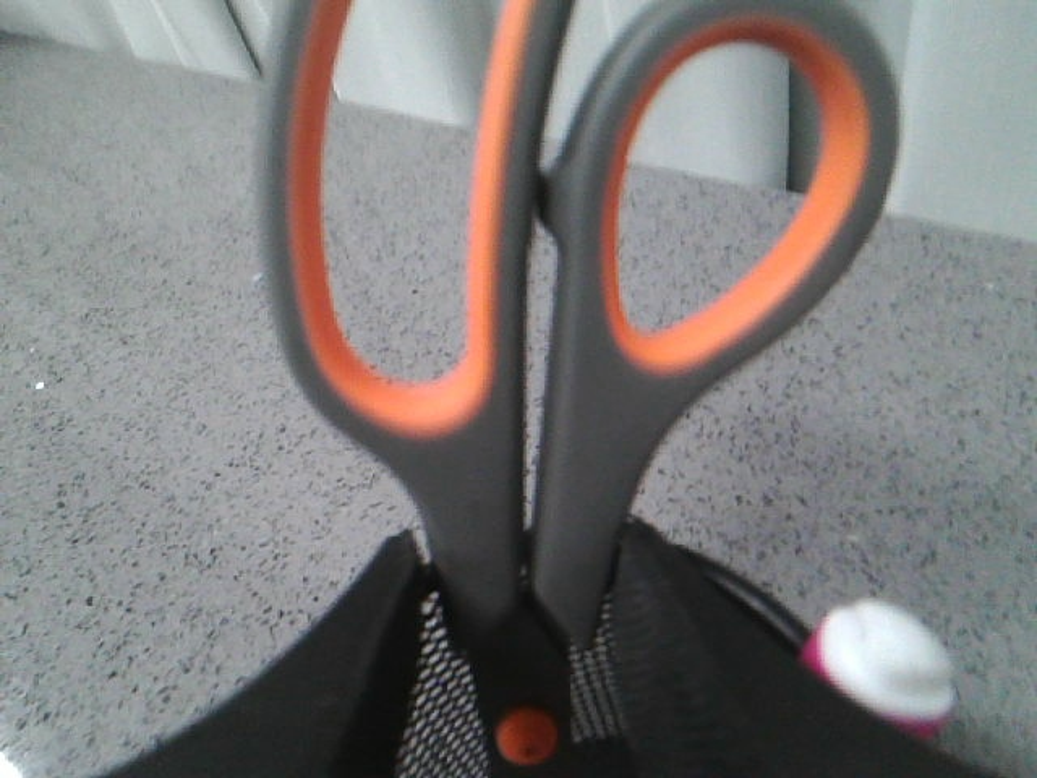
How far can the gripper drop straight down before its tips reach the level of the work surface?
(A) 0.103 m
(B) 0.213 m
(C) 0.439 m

A

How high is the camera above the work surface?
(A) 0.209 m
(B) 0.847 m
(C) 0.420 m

A

